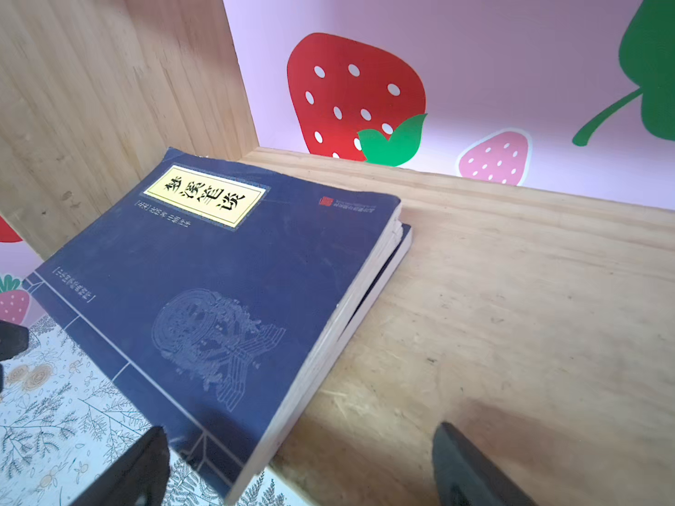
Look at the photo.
[request] Quick one: in the image, is the navy book down or up from the yellow label? Return JSON.
[reply] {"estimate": "down"}
[request] Does the navy book span more than 8 inches in width? Return JSON.
[reply] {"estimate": false}
[request] Which way sideways should the yellow label move so that it sits halfway across the photo horizontally? Return JSON.
[reply] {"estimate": "right"}
